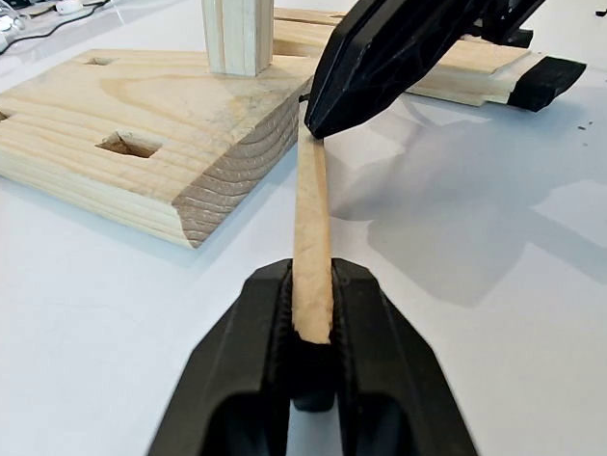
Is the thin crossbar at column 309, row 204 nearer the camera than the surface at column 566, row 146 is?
Yes.
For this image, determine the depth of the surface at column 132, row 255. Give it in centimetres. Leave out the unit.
12.9
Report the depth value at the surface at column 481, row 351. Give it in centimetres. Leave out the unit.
8.9
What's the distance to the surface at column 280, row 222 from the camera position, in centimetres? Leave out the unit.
13.7
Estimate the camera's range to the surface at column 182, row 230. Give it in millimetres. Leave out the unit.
121
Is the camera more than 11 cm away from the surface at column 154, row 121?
Yes.
